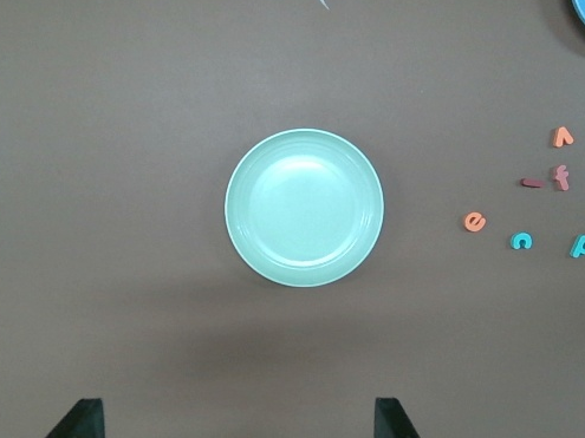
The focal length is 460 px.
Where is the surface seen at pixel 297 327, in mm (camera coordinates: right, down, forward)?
(6, 146, 612)

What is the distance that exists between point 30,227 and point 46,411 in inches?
10.05

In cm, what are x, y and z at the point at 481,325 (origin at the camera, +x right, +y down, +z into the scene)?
(25.6, 14.5, 62.9)

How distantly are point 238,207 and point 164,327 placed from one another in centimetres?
19.1

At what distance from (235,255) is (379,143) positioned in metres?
0.235

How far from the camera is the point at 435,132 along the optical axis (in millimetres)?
598

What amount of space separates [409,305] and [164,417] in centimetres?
36.8

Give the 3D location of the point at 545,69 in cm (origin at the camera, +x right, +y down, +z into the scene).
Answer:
(32.0, -19.0, 59.9)

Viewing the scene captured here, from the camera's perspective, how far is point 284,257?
0.595 m

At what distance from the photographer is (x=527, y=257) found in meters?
0.624

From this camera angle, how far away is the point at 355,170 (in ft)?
1.919

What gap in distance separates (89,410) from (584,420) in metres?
0.739

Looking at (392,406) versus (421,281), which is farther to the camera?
(421,281)

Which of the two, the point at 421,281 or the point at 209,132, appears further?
the point at 421,281

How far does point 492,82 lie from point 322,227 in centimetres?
28.3

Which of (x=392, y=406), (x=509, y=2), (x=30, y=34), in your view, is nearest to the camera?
(x=392, y=406)

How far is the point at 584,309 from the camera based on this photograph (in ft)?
2.088

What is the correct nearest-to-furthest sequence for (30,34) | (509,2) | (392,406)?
1. (392,406)
2. (30,34)
3. (509,2)

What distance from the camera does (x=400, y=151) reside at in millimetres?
598

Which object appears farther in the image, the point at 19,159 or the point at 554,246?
the point at 554,246

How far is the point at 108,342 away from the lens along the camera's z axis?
1.955ft

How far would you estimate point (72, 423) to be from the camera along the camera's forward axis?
0.412 ft

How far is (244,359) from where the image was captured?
0.611 m
